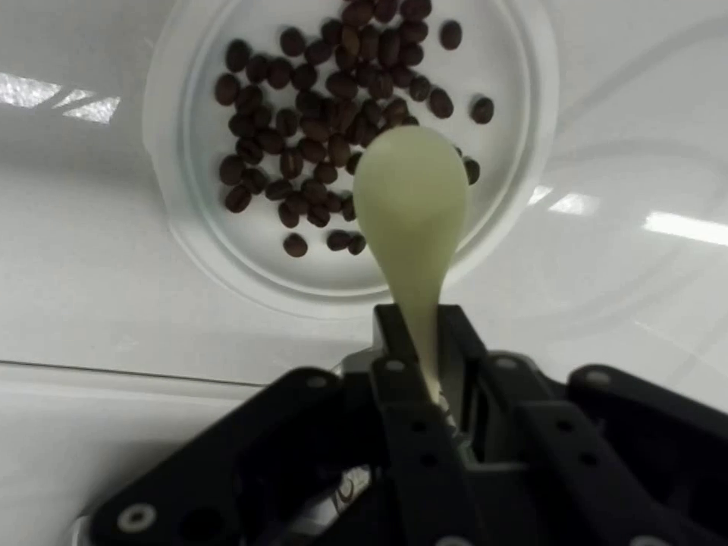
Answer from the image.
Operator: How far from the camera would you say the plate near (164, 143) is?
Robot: 7.5 in
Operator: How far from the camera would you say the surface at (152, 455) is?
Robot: 10.0 in
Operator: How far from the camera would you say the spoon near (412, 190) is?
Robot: 6.8 in
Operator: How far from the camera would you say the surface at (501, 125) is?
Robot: 8.9 in
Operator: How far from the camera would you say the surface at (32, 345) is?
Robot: 8.3 in
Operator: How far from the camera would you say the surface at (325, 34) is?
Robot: 7.5 in
